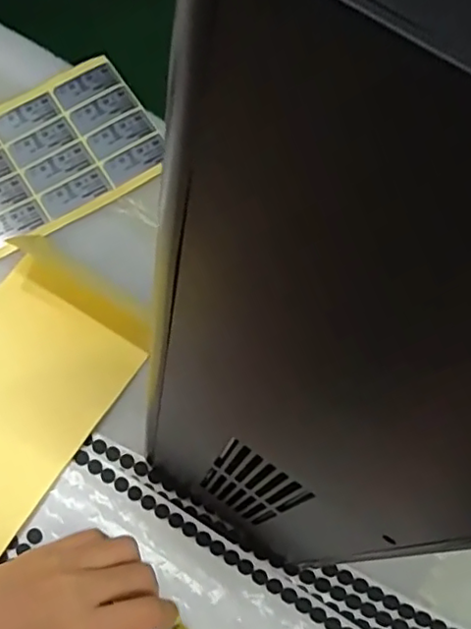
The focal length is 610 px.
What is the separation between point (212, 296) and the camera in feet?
1.323

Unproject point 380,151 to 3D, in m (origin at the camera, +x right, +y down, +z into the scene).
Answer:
(0.076, -0.084, 0.381)

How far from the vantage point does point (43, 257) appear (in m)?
0.453

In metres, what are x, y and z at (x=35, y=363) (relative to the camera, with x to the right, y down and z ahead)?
(-0.142, 0.036, 0.409)

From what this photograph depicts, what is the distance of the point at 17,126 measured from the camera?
0.496 m

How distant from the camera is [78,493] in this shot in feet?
1.240

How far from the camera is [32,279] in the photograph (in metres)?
0.443

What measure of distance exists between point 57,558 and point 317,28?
299 mm

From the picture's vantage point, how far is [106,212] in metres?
0.477

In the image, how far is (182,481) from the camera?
0.396 metres

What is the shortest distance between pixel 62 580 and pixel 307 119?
282 mm

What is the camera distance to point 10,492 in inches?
14.38

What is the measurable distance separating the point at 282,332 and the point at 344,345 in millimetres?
41

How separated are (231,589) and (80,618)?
0.116 metres

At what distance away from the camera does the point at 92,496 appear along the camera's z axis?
14.93 inches

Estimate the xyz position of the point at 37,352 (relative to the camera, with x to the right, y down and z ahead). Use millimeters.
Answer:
(-142, 29, 414)

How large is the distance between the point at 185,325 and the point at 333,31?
175 mm

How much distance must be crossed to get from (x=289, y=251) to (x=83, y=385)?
6.39 inches
